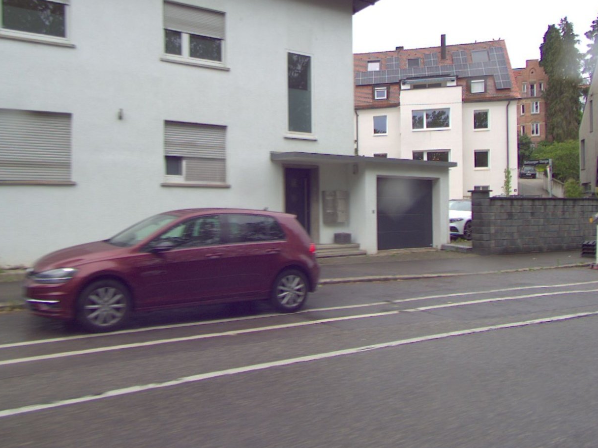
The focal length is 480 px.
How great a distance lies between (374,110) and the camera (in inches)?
1607

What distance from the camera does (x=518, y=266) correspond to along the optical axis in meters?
12.7

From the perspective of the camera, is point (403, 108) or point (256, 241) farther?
point (403, 108)

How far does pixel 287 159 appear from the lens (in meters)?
13.8

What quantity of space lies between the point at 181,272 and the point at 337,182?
933 cm

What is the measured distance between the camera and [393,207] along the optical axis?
1557 cm

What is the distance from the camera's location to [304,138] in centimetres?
1412

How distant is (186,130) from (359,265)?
17.6 ft

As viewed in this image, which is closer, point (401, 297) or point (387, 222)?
point (401, 297)

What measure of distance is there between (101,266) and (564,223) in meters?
16.3

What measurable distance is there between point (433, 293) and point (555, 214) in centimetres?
1077

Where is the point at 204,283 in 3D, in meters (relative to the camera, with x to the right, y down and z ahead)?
(-1.25, 0.75, 6.29)

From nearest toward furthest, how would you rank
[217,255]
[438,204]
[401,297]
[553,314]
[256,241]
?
[217,255], [256,241], [553,314], [401,297], [438,204]

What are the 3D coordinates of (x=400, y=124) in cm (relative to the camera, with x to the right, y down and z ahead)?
(793, -758, 3900)

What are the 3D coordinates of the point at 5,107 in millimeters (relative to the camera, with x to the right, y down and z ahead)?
(-6272, -2389, 9694)

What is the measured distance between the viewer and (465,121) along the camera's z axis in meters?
39.6

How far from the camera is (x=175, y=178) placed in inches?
471

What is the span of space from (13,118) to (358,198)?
9320 mm

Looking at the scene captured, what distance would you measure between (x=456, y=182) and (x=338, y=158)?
26.4 meters

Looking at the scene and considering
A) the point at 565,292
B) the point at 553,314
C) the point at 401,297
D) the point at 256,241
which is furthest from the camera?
the point at 565,292

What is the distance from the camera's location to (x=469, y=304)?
787 cm

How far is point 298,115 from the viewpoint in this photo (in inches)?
546
